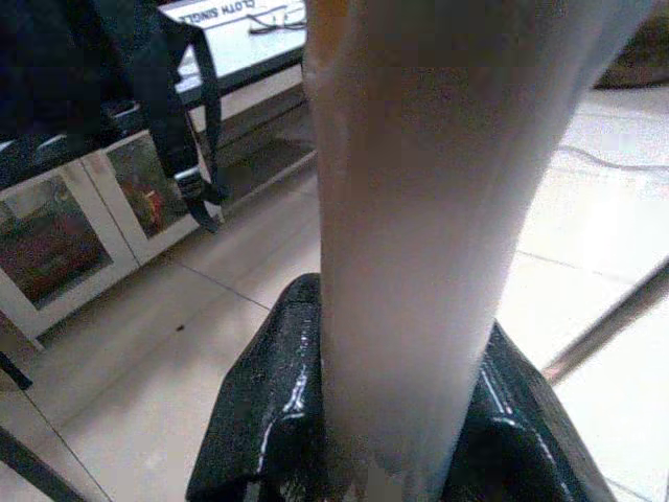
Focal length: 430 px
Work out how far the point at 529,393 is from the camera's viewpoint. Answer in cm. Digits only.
5.9
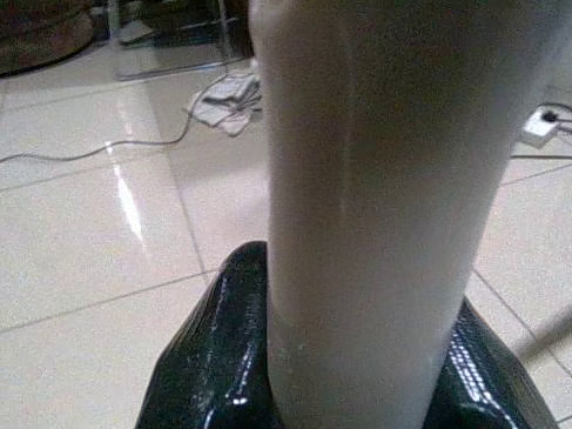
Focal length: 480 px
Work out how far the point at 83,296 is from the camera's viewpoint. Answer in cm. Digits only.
95.3
